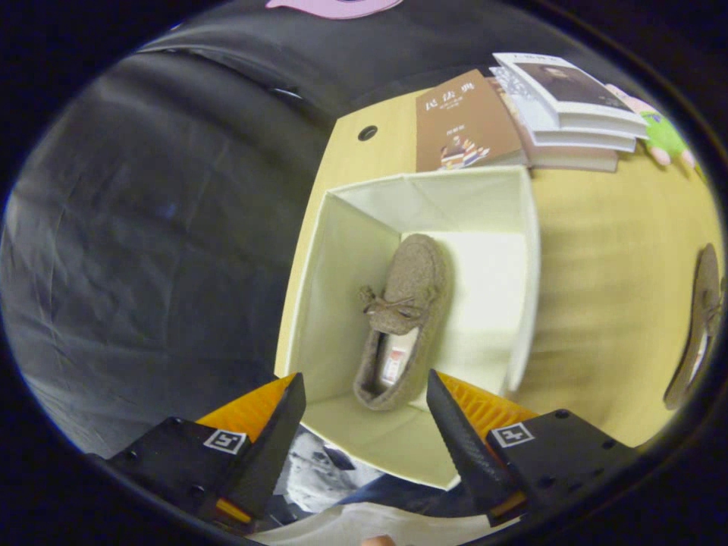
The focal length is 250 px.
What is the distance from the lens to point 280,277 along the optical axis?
2.329ft

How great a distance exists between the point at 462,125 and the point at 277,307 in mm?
686

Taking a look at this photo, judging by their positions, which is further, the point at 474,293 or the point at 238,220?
the point at 238,220

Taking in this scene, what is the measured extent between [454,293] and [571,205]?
214mm

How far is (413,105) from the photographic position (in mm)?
466

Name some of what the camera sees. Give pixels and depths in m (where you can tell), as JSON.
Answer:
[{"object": "storage box", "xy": [481, 293], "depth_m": 0.264}, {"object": "table", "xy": [625, 303]}]

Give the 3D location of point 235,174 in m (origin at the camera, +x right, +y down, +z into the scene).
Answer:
(-0.354, -0.314, 0.572)

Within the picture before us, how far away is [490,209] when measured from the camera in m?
0.206

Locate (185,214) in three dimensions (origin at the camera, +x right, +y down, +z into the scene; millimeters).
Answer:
(-442, -172, 485)

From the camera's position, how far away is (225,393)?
0.557 metres

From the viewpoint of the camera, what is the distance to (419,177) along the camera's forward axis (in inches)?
6.89

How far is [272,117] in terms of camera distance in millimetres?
605

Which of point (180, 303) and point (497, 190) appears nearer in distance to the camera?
point (497, 190)

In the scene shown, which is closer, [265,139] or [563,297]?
[563,297]

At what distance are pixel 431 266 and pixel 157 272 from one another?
59.4cm

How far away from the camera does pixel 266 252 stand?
67.0 centimetres

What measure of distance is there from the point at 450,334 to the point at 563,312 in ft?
0.463

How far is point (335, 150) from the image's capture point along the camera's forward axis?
1.888 ft
